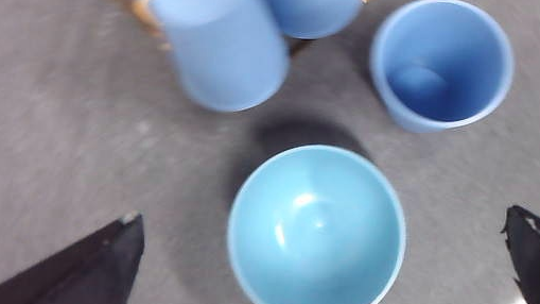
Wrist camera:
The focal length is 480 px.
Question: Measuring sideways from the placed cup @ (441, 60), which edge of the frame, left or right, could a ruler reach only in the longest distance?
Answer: Left.

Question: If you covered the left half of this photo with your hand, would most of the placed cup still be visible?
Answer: Yes.

